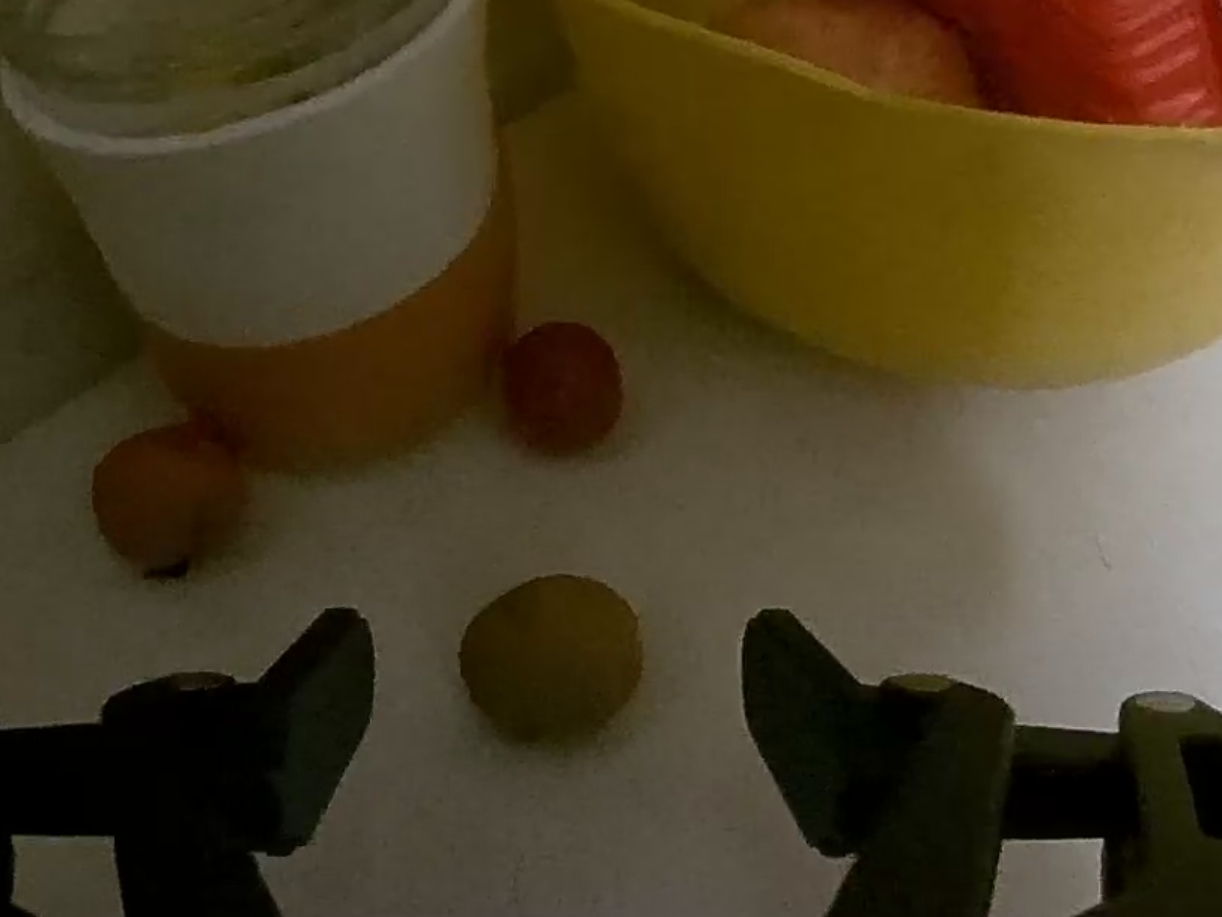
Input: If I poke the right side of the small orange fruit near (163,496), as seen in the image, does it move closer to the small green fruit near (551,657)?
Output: no
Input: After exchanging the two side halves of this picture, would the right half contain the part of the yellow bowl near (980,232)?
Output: no
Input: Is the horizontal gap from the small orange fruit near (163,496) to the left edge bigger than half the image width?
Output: no
